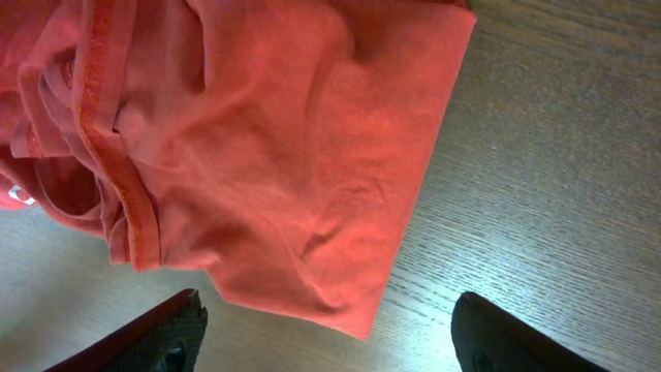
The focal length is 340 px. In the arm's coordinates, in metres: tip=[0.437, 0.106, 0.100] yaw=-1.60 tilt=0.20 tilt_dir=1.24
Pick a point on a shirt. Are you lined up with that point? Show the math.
Shirt: at (279, 134)
Spot straight below the gripper: (357, 203)
Offset right in the image ≈ -0.038 m
Offset up in the image ≈ 0.032 m
Image right, in the arm's axes = (cos(yaw), sin(yaw)) = (cos(-1.60), sin(-1.60)) = (-0.029, -1.000)
Image up, in the arm's axes = (-sin(yaw), cos(yaw)) = (1.000, -0.029)
Move = offset right × image right + offset up × image up = -0.038 × (-0.029, -1.000) + 0.032 × (1.000, -0.029) = (0.033, 0.037) m
Target = tip + move = (0.437, 0.106) + (0.033, 0.037) = (0.470, 0.143) m
Distance to move = √(0.033² + 0.037²) = 0.050 m
Lined up (within 0.02 m)? 0.050 ≥ 0.02, so no
